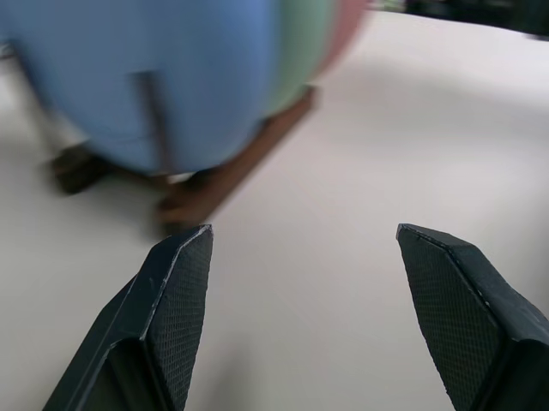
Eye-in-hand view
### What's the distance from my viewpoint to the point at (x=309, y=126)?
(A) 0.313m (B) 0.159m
A

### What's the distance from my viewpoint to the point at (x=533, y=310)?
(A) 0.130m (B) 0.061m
B

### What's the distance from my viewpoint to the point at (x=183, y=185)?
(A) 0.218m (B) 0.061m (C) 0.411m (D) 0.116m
A

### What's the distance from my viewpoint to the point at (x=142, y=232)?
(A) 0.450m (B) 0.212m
B

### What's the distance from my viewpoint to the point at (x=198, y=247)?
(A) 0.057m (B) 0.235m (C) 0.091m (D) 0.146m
C

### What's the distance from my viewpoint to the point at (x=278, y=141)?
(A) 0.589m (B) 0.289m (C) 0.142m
B

